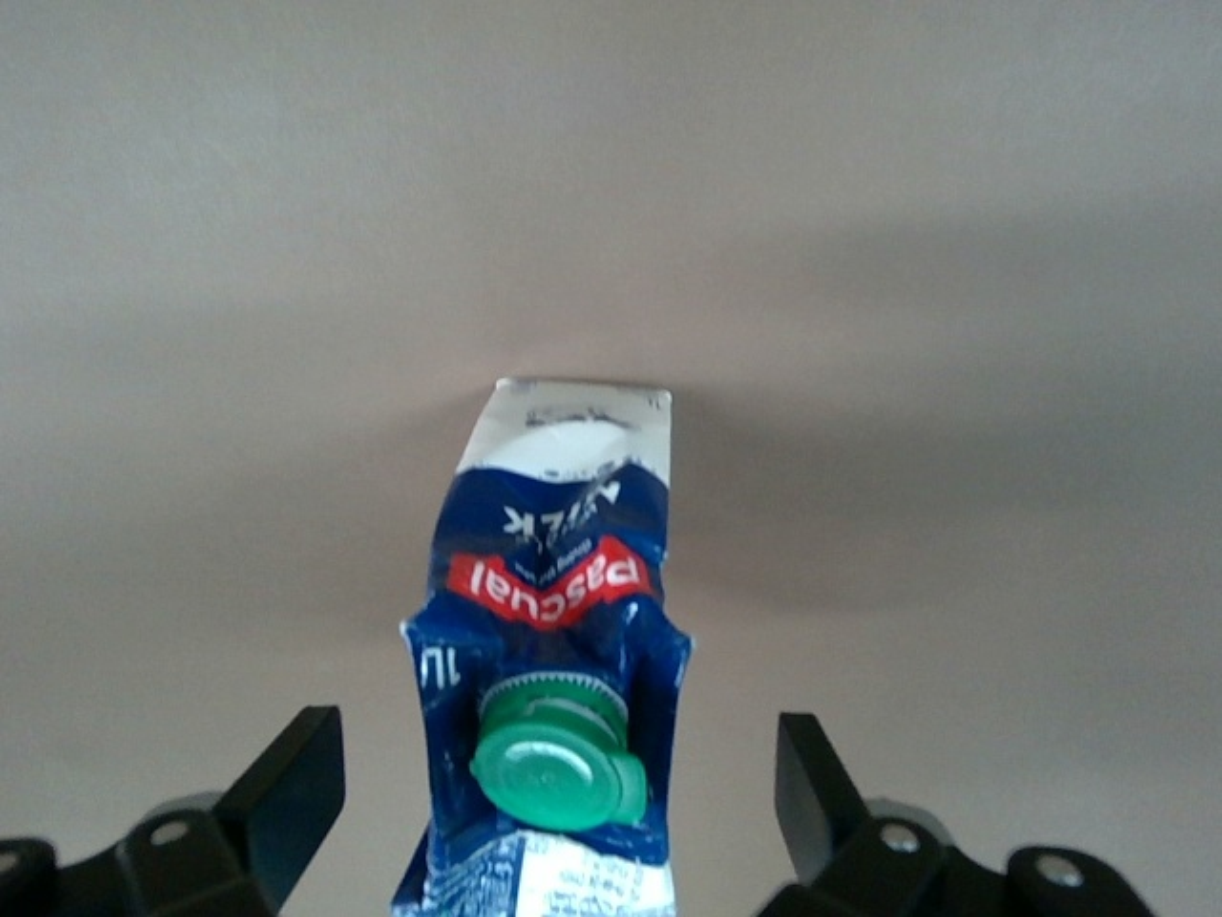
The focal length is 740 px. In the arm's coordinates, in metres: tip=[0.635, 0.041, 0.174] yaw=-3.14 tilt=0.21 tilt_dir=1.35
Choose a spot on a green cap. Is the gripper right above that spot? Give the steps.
Green cap: at (554, 765)
Going straight down, the gripper lands at: (567, 730)
Gap right in the picture ≈ 0.000 m
Gap up in the picture ≈ 0.013 m, after correcting for the viewing angle (in raw pixels, the point is below the landing spot)
Picture right, in the arm's axes = (cos(yaw), sin(yaw)) = (cos(-3.14), sin(-3.14)) = (-1.000, -0.002)
Picture up, in the arm's axes = (-sin(yaw), cos(yaw)) = (0.002, -1.000)
Move = gap right × picture right + gap up × picture up = 0.000 × (-1.000, -0.002) + 0.013 × (0.002, -1.000) = (0.000, -0.013) m
New position = tip + move = (0.635, 0.041) + (0.000, -0.013) = (0.635, 0.028) m
Length of the move = √(0.000² + (-0.013)²) = 0.013 m
Lined up (within 0.02 m)? 0.013 < 0.02, so yes
